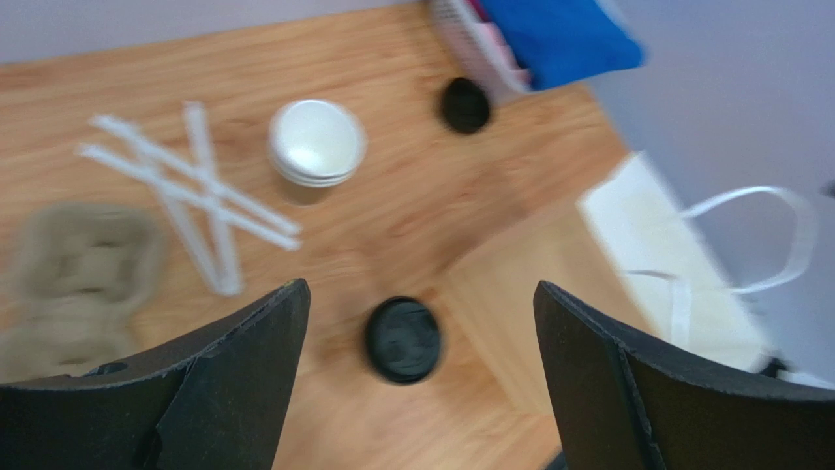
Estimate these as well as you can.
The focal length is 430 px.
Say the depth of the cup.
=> 43.3 cm
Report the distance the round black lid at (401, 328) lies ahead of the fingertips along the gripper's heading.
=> 11.8 cm
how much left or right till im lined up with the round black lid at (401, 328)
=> 2.2 cm to the left
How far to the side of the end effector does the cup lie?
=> 11.0 cm to the left
